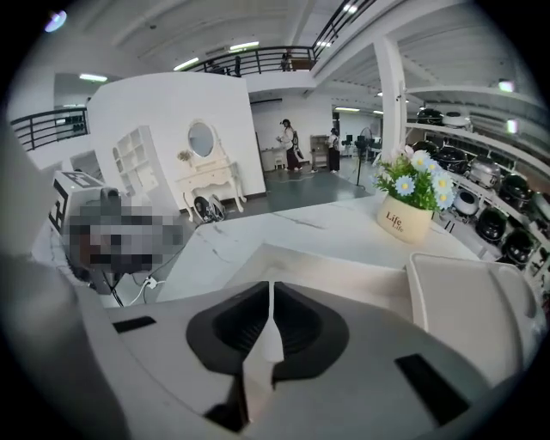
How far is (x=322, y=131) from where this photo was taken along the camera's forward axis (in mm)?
4083

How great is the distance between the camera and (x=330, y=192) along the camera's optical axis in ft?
7.48

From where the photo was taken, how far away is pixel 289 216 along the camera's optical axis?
0.36 meters

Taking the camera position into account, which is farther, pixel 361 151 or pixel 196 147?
pixel 361 151

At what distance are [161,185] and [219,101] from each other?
1778mm

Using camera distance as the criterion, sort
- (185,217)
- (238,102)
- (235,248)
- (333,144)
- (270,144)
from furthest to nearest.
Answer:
(270,144), (333,144), (185,217), (238,102), (235,248)

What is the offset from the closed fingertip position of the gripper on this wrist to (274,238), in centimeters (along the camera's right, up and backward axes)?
(0.9, 0.7, -18.3)

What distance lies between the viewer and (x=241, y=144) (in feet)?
6.52

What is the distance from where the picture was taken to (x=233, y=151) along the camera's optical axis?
2017mm

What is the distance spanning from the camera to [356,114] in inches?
171.38

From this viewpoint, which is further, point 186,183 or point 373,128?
point 373,128

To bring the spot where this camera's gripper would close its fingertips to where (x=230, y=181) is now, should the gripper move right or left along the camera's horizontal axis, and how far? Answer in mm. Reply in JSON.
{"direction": "left", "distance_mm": 644}

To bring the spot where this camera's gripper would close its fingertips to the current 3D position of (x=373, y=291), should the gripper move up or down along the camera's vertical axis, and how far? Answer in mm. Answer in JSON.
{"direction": "down", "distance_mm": 40}

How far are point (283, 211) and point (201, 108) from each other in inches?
95.56

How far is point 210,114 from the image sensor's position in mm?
1647

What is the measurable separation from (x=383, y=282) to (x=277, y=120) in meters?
5.05

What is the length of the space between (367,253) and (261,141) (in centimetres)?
485.6

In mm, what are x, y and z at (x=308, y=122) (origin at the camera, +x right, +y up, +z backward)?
(1257, 3405, -3908)

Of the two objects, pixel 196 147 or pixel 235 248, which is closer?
pixel 235 248

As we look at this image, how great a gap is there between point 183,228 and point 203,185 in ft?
2.79

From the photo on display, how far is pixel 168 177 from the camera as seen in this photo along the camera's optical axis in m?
2.02

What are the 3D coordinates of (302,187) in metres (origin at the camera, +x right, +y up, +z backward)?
(0.602, 0.643, -2.661)

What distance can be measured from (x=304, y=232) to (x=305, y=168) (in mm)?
4319

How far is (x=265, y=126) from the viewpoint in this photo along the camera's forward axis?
12.866ft

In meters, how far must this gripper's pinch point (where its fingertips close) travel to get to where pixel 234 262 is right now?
0.16

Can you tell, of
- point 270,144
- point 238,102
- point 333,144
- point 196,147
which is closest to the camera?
point 238,102

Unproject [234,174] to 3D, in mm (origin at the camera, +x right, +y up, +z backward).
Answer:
(-625, 701, -1949)
